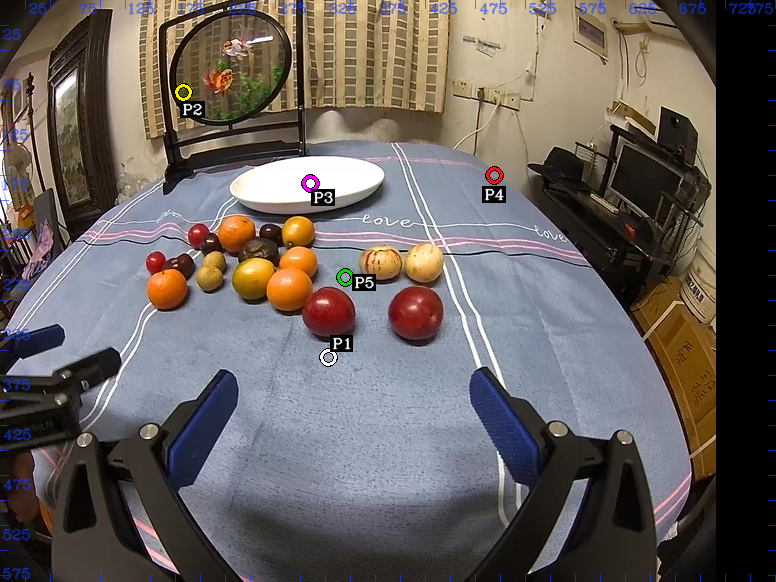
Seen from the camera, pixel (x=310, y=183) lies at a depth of 47.1 cm.
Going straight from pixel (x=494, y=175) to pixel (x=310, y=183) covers 41.4 cm.
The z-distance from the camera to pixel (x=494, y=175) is 54.5 cm.
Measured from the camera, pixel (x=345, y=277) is 27.1 cm away.
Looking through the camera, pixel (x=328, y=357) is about 19.7 cm away.
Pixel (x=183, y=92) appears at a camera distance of 43.1 cm.
